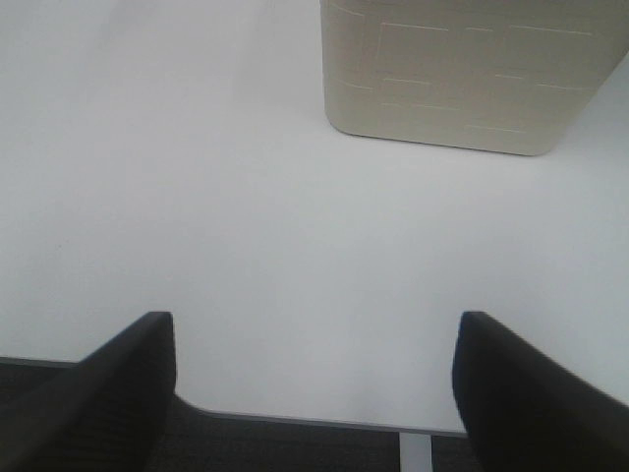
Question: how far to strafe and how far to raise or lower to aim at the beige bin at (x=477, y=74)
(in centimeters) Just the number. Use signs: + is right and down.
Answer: +12.5, -4.2

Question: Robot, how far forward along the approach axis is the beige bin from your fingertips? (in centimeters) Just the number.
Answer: 27.3

